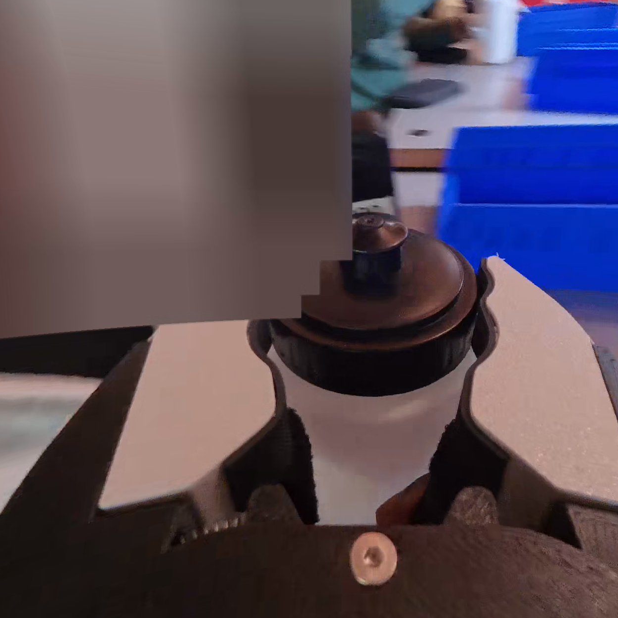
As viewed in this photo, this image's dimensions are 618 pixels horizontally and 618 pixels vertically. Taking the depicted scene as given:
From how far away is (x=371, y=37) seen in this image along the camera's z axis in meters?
0.749

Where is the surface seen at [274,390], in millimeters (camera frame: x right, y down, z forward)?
(-5, 15, 81)

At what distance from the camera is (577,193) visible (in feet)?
1.545

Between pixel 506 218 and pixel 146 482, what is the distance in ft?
1.155

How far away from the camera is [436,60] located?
1079mm

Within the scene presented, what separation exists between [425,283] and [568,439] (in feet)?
0.178

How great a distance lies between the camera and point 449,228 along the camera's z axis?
1.183 feet

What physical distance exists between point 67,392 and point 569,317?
0.678 feet

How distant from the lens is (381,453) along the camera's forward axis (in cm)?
29.4

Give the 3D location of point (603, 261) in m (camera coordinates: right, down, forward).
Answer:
(0.281, -0.047, 0.334)

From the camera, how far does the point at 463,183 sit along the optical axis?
0.514 meters

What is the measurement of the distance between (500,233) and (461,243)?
3.8 cm

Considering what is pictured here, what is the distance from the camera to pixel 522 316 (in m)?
0.091

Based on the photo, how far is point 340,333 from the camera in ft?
0.337

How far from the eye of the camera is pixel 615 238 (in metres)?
0.312

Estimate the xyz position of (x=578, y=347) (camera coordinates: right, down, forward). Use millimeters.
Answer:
(61, 8, 81)

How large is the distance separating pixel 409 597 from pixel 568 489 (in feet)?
0.100
